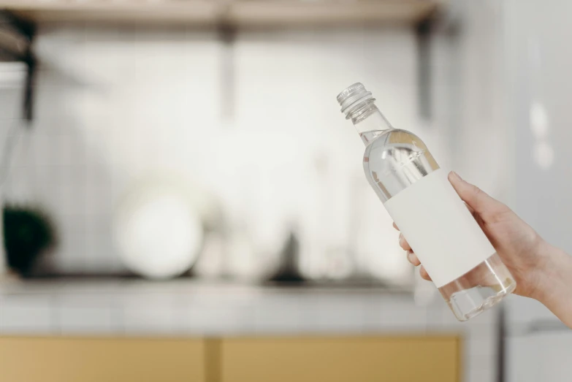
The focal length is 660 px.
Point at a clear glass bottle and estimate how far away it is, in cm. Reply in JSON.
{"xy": [427, 210], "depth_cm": 56.0}
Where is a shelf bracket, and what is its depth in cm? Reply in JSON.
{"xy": [424, 66], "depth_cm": 140.3}
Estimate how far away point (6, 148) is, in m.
1.395
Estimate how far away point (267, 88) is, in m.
1.406
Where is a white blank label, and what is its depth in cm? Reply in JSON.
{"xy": [440, 228], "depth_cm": 55.8}
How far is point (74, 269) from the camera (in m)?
1.391
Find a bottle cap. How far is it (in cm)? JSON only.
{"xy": [353, 96], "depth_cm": 57.7}
